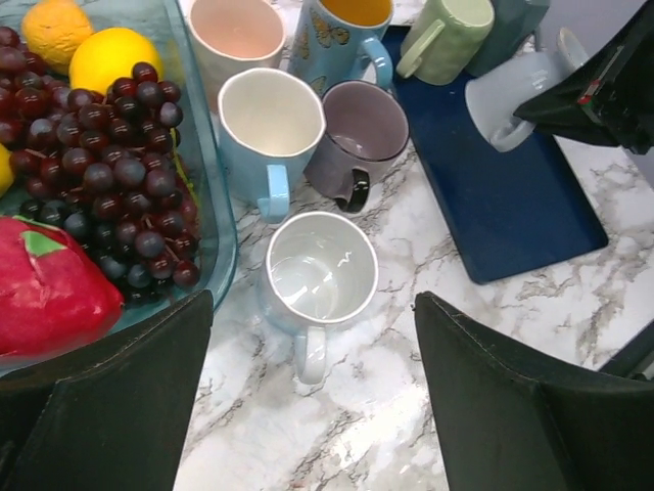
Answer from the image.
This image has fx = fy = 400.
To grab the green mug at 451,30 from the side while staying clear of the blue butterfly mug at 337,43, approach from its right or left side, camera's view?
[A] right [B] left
A
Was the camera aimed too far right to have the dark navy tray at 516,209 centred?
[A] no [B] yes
A
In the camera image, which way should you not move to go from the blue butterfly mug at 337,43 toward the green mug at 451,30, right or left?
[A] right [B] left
B
